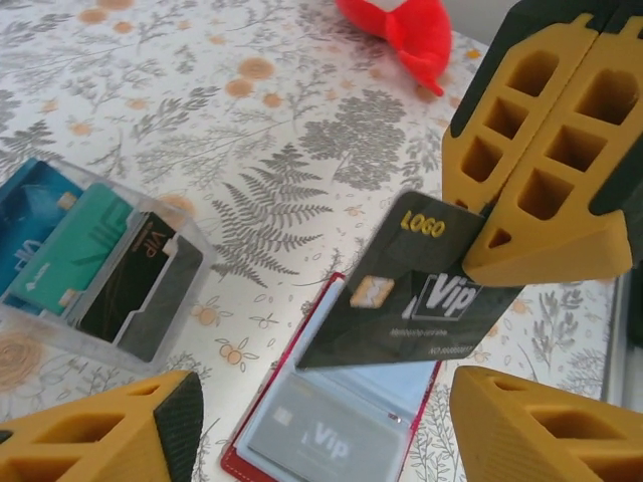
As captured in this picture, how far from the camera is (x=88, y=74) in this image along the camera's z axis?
0.406m

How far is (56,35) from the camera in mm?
430

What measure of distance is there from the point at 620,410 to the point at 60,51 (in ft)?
1.746

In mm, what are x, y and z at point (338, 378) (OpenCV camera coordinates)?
(14, 96, 276)

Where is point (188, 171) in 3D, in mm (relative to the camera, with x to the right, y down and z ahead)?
(-117, -64, 359)

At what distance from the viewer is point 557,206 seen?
10.1 cm

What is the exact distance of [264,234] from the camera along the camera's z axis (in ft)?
1.101

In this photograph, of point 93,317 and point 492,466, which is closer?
point 492,466

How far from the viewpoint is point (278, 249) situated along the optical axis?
1.082 ft

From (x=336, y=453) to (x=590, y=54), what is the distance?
244 mm

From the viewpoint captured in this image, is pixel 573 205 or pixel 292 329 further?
pixel 292 329

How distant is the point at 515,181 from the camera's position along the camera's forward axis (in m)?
0.099

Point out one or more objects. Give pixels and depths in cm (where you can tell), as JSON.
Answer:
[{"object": "black credit card", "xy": [402, 291], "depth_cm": 10.3}, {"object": "clear box", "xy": [100, 271]}, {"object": "grey card", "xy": [322, 437], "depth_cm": 25.2}]

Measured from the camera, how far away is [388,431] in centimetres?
26.5

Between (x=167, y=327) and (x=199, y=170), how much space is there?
0.505ft

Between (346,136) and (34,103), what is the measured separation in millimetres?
304

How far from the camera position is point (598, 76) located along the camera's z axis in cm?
8.7

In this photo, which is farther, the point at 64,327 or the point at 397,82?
the point at 397,82
